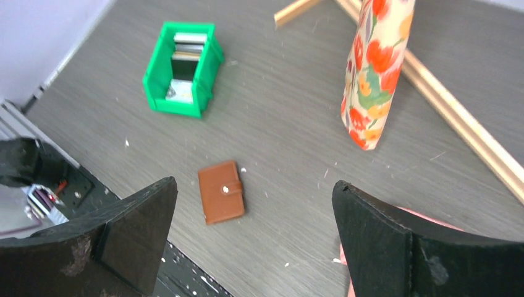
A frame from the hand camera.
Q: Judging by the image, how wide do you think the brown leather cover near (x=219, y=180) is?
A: I'd say 7.8 cm.
